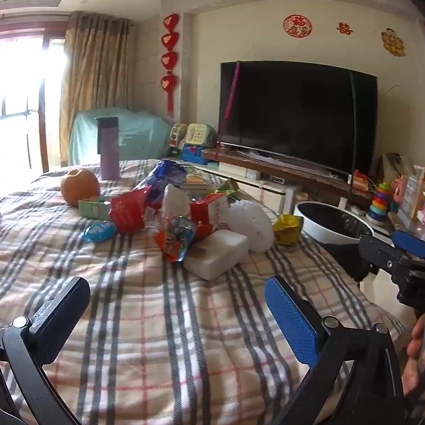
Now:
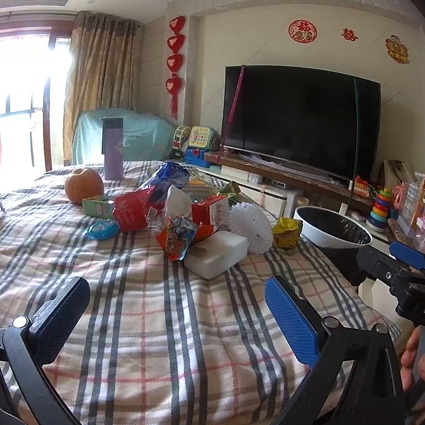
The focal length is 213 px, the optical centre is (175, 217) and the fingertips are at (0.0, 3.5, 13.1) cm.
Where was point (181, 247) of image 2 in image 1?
[179, 247]
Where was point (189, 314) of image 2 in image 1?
[190, 318]
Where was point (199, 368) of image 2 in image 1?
[201, 374]
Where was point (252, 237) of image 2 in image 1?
[252, 235]
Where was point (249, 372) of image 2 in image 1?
[253, 376]
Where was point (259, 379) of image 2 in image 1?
[264, 382]
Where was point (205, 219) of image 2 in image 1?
[204, 218]
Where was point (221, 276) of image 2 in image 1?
[222, 276]
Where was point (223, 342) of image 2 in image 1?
[226, 345]
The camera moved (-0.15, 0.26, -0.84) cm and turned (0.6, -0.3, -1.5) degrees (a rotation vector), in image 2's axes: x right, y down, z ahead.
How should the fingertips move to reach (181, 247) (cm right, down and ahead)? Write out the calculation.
In image 1: (179, 247)
Lens distortion: small
With the camera's turn undone = (179, 247) rotated by (-0.6, 0.3, 1.5) degrees = (179, 249)
Disparity in x = 179 - 181 = -2 px, too small to triangulate
Depth ≈ 27.3 cm
Right of the camera = (x - centre x) · depth / focal length = (181 - 175) · 27.3 / 213 = 0.8 cm
Down from the camera = (y - centre y) · depth / focal length = (247 - 217) · 27.3 / 213 = 3.8 cm
From the fingertips = (right, down, depth) - fingertips = (0.8, 3.8, 27.3) - (0.0, 3.5, 13.1) = (0.8, 0.3, 14.2) cm
Between the fingers? no
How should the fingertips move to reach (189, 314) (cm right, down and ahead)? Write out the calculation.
In image 1: (190, 318)
Lens distortion: too large to triangulate
Depth ≈ 19.9 cm
Right of the camera ≈ 1.4 cm
Down from the camera ≈ 9.9 cm
From the fingertips = (right, down, depth) - fingertips = (1.4, 9.9, 19.9) - (0.0, 3.5, 13.1) = (1.4, 6.4, 6.8) cm
Between the fingers? no
